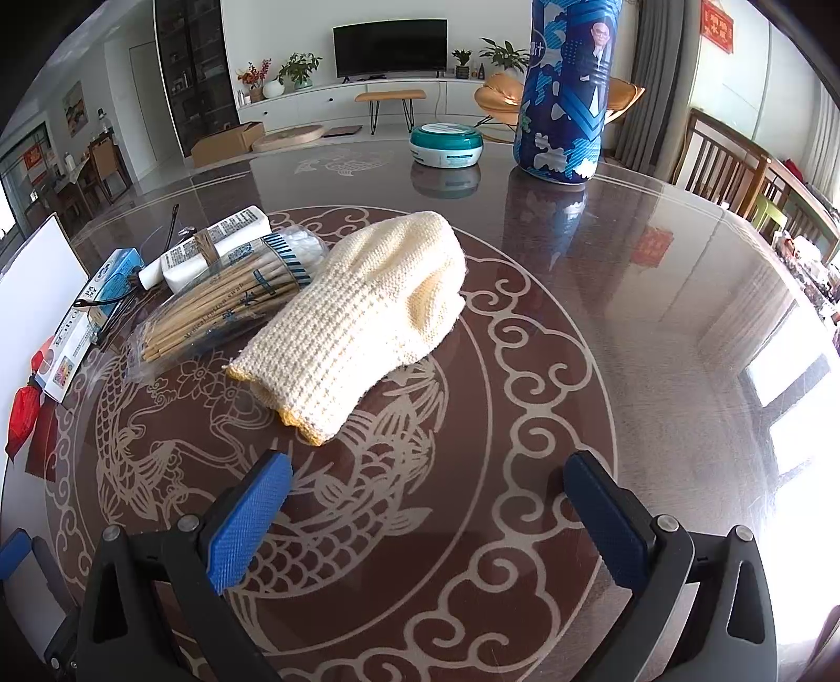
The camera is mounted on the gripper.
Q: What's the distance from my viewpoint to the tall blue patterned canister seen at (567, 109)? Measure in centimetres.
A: 19.4 centimetres
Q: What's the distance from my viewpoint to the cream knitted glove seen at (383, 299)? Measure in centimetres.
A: 11.6 centimetres
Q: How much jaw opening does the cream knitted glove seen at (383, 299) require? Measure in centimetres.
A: 5.2 centimetres
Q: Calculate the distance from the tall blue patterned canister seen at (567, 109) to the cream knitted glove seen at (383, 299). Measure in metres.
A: 0.249 metres
